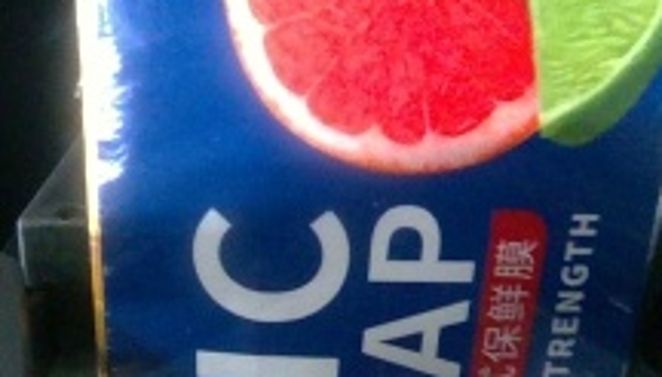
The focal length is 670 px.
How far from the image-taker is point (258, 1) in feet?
0.198

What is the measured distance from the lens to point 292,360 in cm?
7.6

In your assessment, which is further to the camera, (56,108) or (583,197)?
(56,108)

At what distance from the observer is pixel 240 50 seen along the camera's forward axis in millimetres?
62

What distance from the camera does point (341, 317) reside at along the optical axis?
0.074m

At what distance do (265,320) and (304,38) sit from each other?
0.031 meters

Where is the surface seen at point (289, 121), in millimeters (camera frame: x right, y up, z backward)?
(-4, 7, -65)

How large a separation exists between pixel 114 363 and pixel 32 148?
90.0 cm

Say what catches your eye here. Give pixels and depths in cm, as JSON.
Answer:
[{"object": "box", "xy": [390, 142], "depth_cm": 6.7}]

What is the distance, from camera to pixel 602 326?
77mm

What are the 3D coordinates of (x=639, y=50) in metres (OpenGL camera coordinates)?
(0.029, 0.013, -0.065)

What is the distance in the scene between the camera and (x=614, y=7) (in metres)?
0.063

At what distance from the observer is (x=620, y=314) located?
0.252ft

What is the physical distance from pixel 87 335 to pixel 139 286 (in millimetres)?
11

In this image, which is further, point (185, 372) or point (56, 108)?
point (56, 108)

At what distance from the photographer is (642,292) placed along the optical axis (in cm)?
7.6

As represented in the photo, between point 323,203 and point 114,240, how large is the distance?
2.2 centimetres
